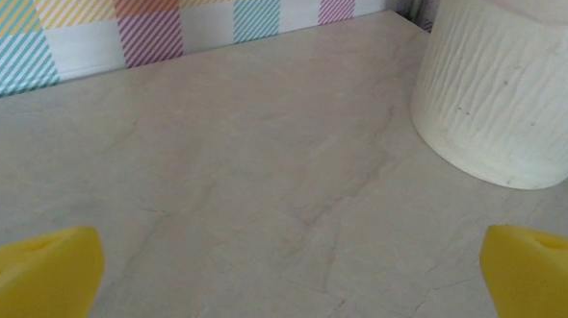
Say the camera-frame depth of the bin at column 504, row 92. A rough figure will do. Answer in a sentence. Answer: The range from the camera to the bin at column 504, row 92 is 38 centimeters.
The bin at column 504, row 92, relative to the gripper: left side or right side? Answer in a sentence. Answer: Horizontally, the bin at column 504, row 92 is offset from the gripper to the right.
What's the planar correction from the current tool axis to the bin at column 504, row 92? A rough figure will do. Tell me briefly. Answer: Move 22 centimeters to the right and 8 centimeters down.
